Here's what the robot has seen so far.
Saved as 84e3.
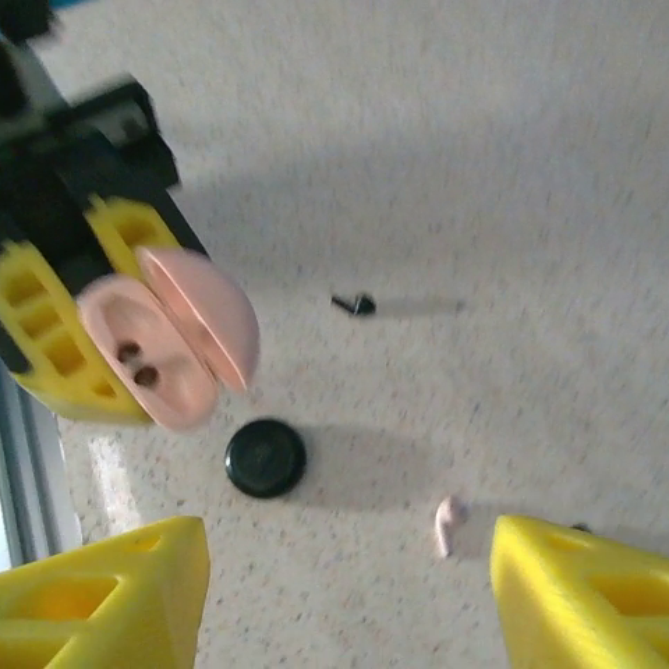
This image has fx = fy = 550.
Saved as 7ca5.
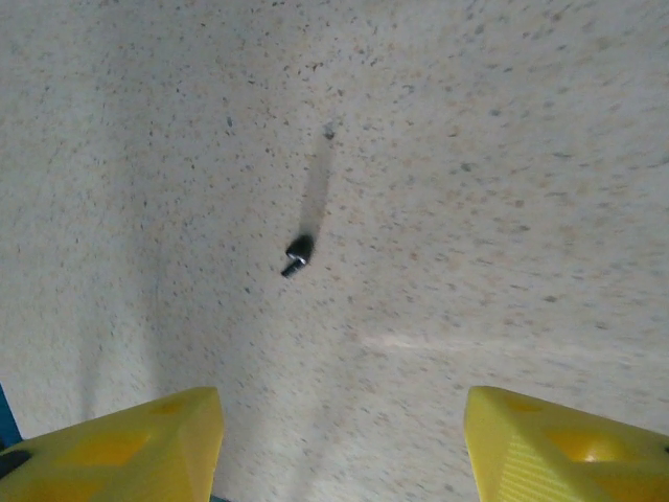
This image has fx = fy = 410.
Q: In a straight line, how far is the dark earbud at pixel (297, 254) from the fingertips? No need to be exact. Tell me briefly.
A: 14 cm in a straight line.
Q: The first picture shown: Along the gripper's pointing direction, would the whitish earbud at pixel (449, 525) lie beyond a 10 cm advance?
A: yep
